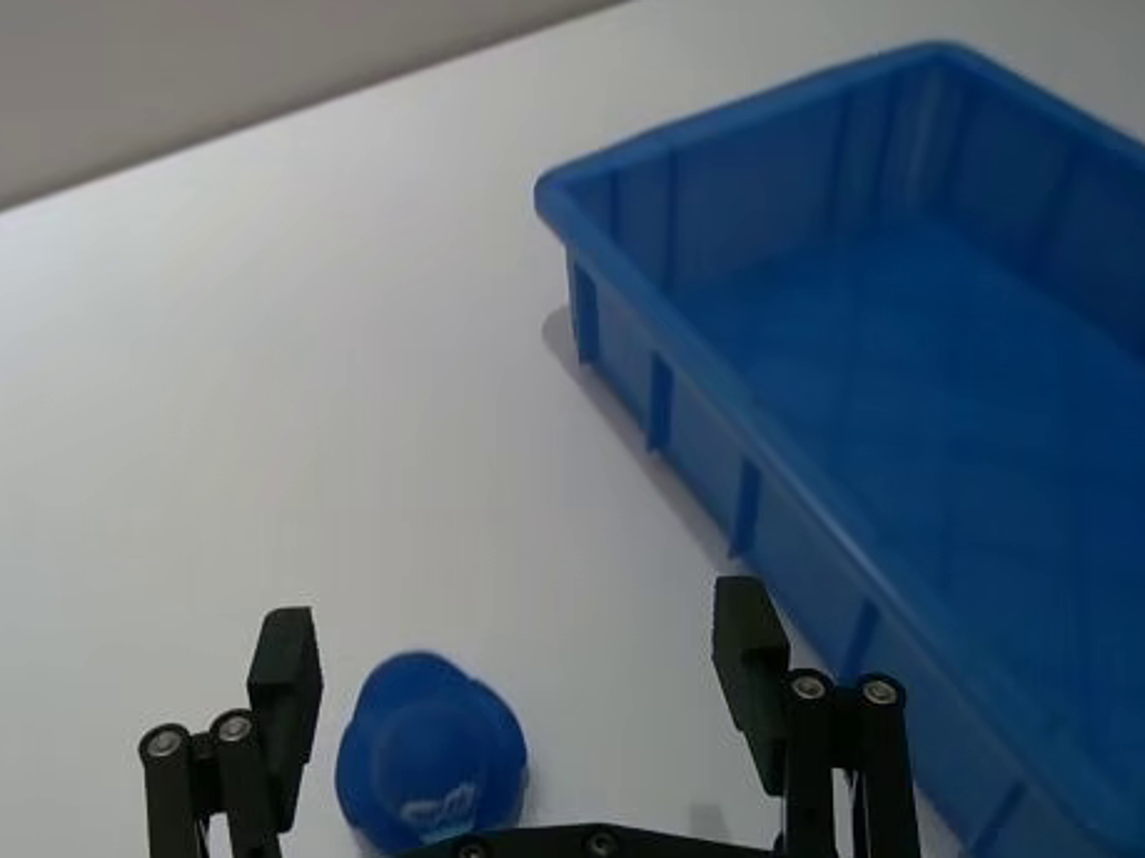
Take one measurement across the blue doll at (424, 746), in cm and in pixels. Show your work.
True size ≈ 4.5 cm
Edges: (335, 769), (519, 723)
Size in pixels = √((519 − 335)² + (769 − 723)²) = 190 px
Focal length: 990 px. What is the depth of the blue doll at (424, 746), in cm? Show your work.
Depth = focal length × true size ÷ size in pixels = 990 × 4.5 ÷ 190 = 23.4 cm
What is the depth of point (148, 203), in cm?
46.2
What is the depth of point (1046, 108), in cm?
33.0
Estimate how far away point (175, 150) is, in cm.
50.6
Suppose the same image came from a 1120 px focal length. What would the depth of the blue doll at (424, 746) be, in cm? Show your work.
Depth = focal length × true size ÷ size in pixels = 1120 × 4.5 ÷ 190 = 26.5 cm
